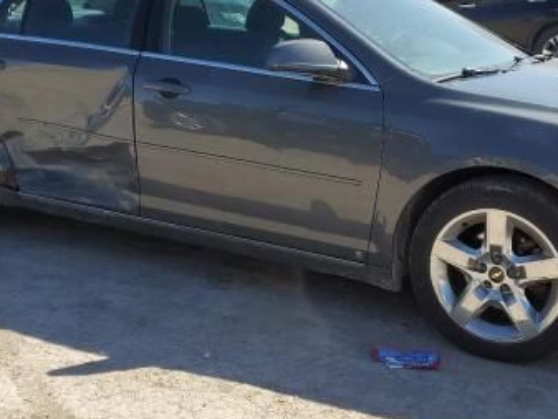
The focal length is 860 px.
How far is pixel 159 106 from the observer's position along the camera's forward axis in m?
4.02

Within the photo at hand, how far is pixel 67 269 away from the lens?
175 inches

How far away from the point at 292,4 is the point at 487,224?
4.42 feet

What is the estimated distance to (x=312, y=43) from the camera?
3.59 metres

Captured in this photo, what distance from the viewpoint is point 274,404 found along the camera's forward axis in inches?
124

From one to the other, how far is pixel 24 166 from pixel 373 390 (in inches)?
93.4

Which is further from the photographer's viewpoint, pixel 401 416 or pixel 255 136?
pixel 255 136

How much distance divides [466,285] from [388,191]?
1.62 feet

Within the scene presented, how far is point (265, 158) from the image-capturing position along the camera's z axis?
148 inches

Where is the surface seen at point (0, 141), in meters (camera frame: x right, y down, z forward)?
(-1.49, -0.37, 4.66)

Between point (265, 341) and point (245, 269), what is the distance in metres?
0.83

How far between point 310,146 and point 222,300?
2.91 ft

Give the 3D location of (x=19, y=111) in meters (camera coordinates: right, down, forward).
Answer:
(-1.36, -0.52, 4.54)

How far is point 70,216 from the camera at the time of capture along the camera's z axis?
4523mm

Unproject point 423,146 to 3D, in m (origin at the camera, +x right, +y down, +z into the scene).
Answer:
(0.58, -0.25, 3.40)

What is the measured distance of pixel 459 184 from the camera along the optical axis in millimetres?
3384

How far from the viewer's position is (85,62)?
4.27 metres

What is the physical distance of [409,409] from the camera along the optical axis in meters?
3.10

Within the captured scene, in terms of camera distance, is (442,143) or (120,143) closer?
(442,143)

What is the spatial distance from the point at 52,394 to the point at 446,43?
7.73ft
